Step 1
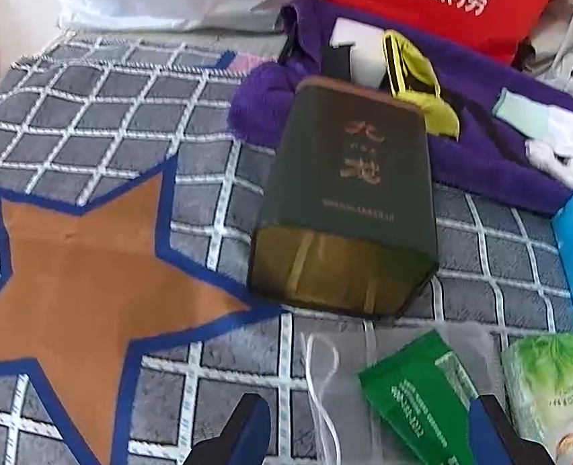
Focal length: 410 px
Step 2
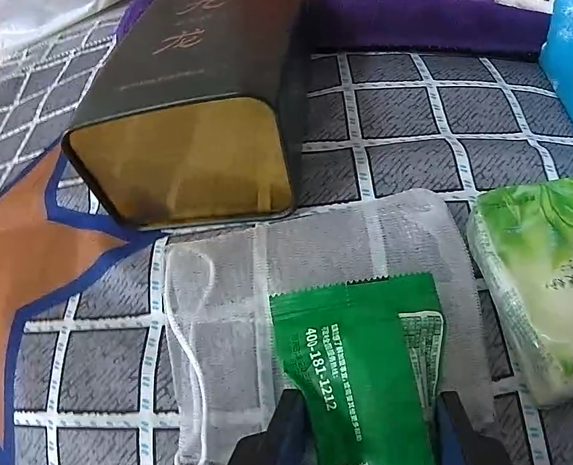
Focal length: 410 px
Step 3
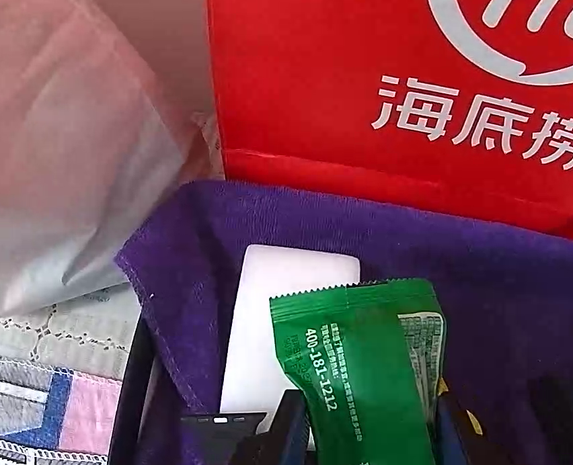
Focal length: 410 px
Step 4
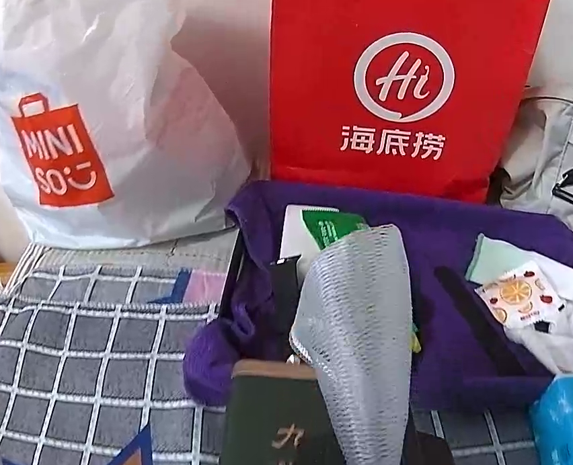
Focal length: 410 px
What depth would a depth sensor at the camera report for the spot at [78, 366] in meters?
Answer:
The camera is 0.297 m from the spot at [78, 366].
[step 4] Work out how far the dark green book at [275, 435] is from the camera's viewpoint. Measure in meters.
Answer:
Roughly 0.200 m from the viewpoint.
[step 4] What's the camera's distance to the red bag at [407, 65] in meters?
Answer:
The camera is 0.321 m from the red bag at [407, 65].
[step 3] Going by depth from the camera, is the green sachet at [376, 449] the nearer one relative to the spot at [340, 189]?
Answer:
yes
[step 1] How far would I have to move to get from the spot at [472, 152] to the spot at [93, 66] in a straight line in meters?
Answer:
Estimated: 0.316 m.
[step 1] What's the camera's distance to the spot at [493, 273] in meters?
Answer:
I'd say 0.250 m.
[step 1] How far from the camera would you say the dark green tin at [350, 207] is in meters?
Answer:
It's roughly 0.172 m from the lens.
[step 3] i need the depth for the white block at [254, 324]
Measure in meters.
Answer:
Estimated at 0.156 m.
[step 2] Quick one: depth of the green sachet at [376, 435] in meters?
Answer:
It's roughly 0.104 m from the lens.
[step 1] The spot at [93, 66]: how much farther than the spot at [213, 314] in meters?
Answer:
Roughly 0.115 m.
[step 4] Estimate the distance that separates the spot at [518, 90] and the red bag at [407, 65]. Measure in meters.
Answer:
It comes to 0.108 m.
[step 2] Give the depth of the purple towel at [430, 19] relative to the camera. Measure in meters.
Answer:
Somewhere near 0.201 m.
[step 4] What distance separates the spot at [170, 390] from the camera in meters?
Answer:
0.282 m.
